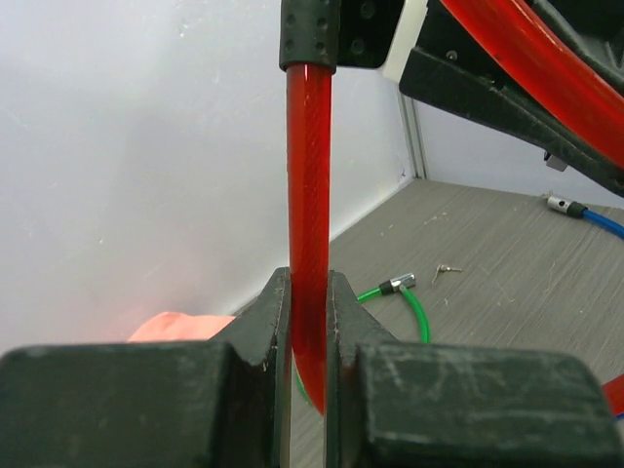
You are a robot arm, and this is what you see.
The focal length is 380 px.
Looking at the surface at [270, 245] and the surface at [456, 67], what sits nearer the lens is the surface at [456, 67].
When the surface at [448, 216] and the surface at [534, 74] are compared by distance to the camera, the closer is the surface at [534, 74].
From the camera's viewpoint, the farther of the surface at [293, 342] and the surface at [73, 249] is the surface at [73, 249].
